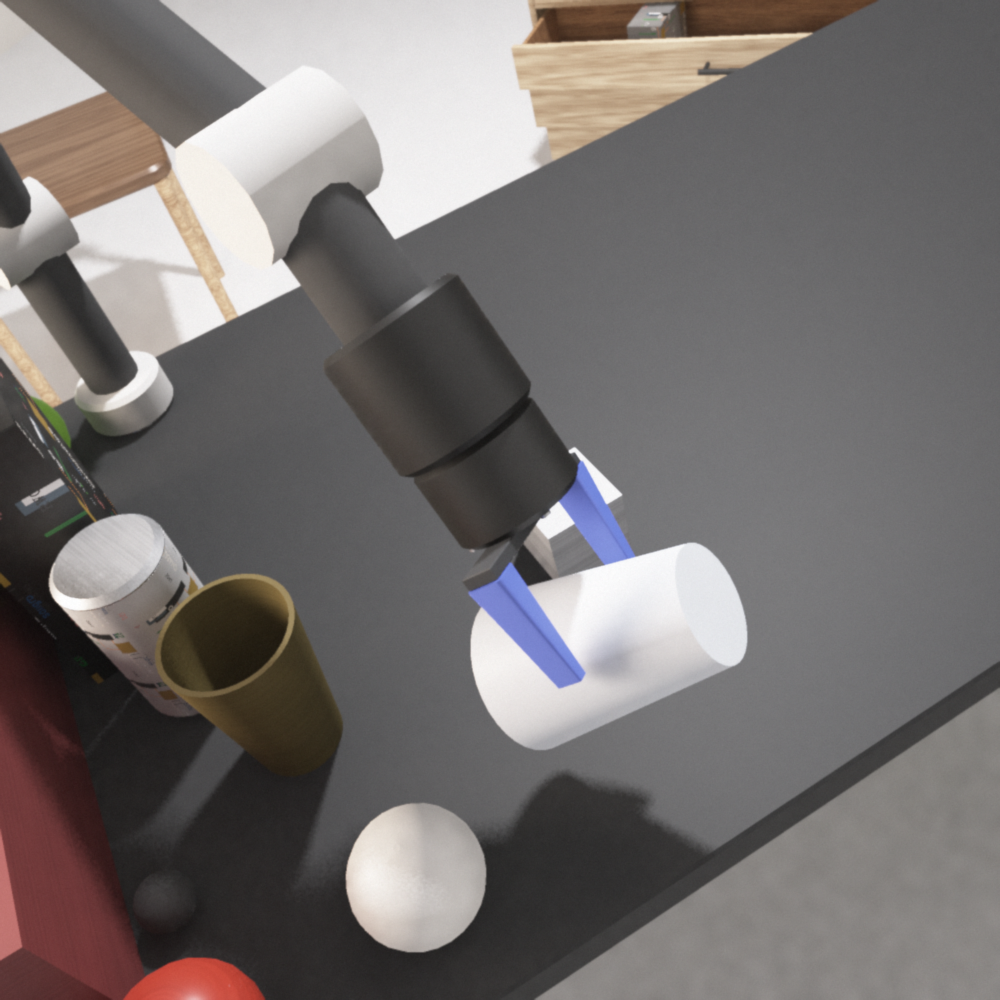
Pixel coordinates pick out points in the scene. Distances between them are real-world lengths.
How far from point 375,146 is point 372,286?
0.055 metres

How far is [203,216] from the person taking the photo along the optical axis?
0.403 meters

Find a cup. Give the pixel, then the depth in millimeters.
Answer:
(616, 641), 410 millimeters

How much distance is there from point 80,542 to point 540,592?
0.272 metres

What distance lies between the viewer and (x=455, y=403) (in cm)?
38.5

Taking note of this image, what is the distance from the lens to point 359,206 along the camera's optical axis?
15.30 inches

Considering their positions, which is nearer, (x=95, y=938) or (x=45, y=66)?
(x=95, y=938)

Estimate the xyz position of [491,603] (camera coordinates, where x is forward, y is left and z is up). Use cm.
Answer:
(39.5, 0.3, -4.1)

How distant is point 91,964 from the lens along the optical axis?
17.91 inches

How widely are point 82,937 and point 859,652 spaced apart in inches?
16.35

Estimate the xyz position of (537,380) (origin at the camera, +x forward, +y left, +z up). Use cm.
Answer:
(74.6, -2.8, 9.0)

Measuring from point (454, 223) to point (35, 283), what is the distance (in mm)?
367

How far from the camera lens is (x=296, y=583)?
66.3 centimetres

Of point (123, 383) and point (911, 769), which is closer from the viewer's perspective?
point (123, 383)

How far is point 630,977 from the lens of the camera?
1128 millimetres

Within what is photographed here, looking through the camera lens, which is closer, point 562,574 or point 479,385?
point 479,385

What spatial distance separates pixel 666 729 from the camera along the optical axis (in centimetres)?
53.6

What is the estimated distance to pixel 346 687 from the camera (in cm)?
59.9
